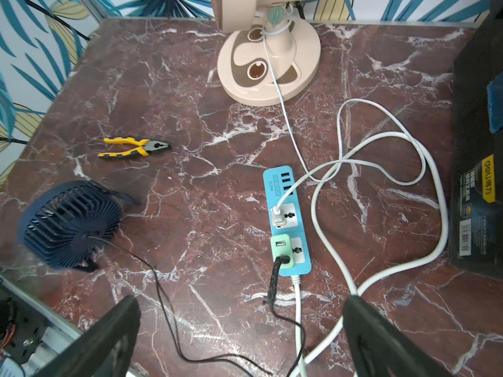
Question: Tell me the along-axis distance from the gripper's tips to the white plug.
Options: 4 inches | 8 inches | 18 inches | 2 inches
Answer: 8 inches

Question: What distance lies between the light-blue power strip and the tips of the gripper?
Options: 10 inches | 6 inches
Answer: 10 inches

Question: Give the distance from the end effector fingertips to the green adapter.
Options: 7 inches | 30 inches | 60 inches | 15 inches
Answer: 7 inches

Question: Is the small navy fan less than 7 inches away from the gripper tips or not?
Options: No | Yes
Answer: No

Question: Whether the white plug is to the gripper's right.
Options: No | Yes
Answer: Yes

